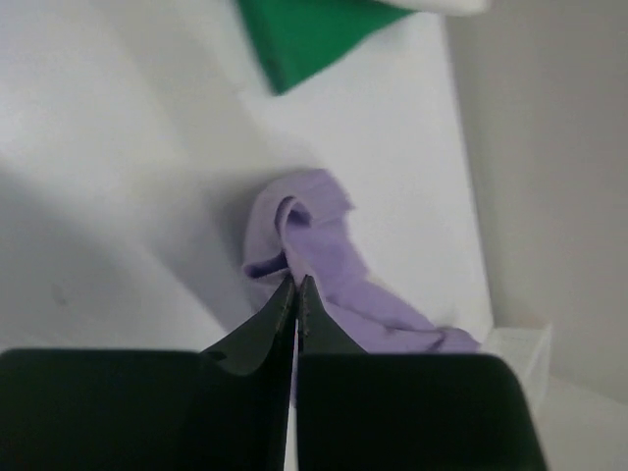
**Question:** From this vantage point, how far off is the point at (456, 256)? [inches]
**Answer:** roughly 23.8 in

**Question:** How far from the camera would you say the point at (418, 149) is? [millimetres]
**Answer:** roughly 449 mm

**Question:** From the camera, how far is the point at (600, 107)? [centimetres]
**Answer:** roughly 42.3 cm

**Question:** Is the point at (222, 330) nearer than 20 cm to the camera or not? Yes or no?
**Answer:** no

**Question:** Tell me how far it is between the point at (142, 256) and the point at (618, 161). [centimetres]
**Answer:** roughly 52.6 cm

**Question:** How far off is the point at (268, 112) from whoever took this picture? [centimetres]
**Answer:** roughly 28.1 cm

